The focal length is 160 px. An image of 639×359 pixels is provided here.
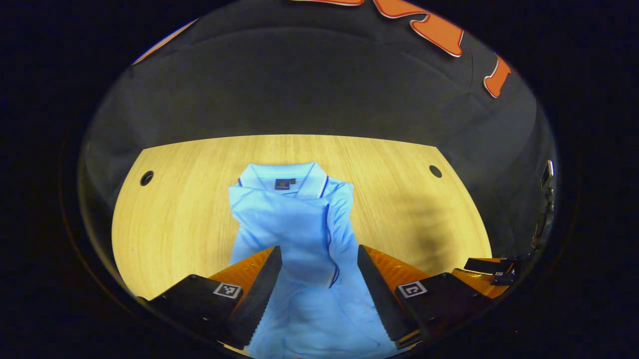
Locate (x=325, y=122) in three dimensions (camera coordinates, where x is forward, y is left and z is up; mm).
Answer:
(407, -18, 184)

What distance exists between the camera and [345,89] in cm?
30.2

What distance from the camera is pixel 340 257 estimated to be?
226 millimetres

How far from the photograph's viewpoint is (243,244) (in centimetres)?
21.8

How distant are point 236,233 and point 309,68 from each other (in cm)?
38.3

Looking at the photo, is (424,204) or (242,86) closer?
(242,86)

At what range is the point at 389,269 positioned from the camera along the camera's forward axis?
0.09 metres

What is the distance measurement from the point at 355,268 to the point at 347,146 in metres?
0.35

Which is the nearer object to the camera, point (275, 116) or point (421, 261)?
point (421, 261)

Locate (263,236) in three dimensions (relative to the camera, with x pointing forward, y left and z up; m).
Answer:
(0.234, 0.090, -0.100)

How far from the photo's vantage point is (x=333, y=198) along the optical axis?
0.958ft

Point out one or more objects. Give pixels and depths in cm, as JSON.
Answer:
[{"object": "wooden table", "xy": [189, 199], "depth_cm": 26.0}, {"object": "light blue polo shirt", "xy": [294, 219], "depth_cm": 25.9}]

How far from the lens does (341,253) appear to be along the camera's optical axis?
23.2cm

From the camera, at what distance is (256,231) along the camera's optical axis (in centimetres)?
23.7

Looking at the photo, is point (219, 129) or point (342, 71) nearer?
point (342, 71)

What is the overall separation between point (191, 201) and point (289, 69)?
37.4 centimetres

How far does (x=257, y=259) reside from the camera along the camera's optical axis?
112 mm

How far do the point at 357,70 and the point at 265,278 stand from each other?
39.5cm
